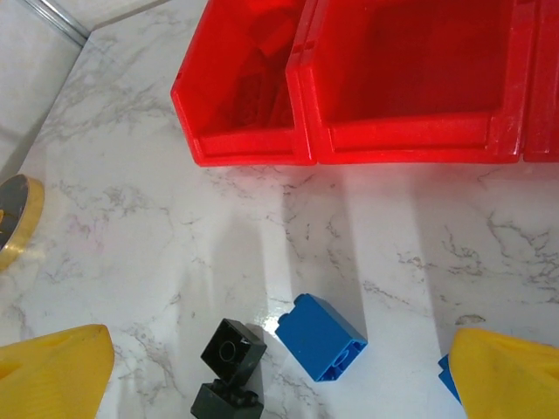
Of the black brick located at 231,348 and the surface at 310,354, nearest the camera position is the surface at 310,354.
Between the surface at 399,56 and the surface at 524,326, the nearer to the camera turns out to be the surface at 524,326.
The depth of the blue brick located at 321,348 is 0.190 meters.
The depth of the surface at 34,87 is 0.660 meters.
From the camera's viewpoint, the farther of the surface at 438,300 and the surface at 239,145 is the surface at 239,145.
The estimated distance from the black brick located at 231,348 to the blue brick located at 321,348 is 0.069 meters.
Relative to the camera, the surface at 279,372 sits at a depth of 0.230 meters.
